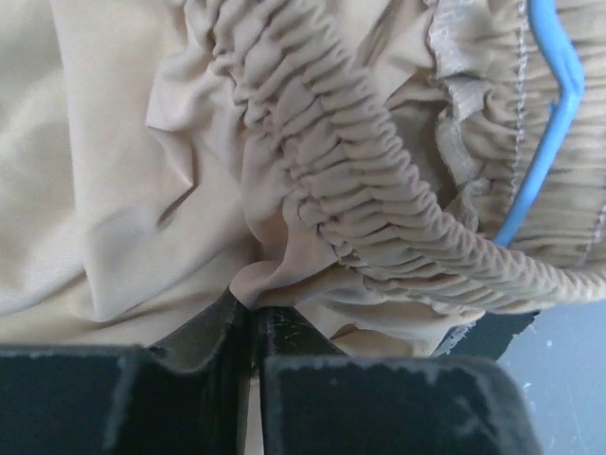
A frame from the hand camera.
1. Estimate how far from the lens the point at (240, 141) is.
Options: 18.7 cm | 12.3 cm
12.3 cm
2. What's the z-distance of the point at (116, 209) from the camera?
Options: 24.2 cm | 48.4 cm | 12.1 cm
12.1 cm
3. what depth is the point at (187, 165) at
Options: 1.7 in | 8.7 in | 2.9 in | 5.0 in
5.0 in
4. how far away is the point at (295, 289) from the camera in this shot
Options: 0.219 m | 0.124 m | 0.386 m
0.124 m
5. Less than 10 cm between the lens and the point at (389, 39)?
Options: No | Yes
No
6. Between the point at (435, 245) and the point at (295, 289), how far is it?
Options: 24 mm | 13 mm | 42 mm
42 mm
